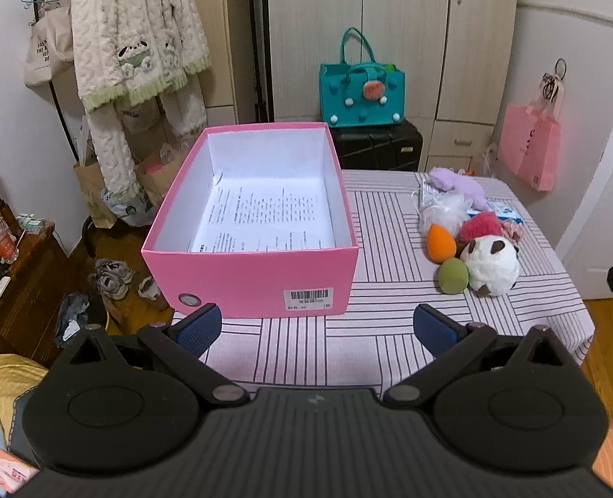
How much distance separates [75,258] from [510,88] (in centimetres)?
223.0

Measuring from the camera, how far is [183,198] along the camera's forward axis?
36.5 cm

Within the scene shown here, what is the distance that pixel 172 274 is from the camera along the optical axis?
0.891 feet

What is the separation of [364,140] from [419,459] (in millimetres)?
1037

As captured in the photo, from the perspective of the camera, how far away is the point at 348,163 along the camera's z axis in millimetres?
1033

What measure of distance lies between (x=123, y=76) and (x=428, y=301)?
3.022 feet

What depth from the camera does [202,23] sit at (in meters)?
0.889

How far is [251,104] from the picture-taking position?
129.3cm

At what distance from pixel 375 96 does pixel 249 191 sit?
0.648 m

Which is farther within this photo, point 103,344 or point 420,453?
point 103,344

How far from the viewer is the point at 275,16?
0.819m

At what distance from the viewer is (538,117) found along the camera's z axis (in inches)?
30.62

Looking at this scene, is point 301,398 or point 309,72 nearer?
point 301,398

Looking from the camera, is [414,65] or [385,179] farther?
[414,65]

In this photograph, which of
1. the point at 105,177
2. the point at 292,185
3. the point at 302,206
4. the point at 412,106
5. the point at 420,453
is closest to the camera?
the point at 420,453

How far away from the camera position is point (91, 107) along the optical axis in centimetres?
57.1

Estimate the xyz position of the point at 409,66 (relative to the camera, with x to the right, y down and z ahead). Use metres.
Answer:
(0.407, -0.717, 0.974)

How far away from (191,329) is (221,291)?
186 millimetres

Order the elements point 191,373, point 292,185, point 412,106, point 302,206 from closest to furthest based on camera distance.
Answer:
point 191,373 < point 302,206 < point 292,185 < point 412,106

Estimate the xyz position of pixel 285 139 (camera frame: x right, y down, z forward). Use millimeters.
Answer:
(-36, -179, 467)

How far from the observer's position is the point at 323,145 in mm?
476

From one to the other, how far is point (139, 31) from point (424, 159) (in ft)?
4.185

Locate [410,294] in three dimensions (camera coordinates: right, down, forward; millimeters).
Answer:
(128, 58, 352)
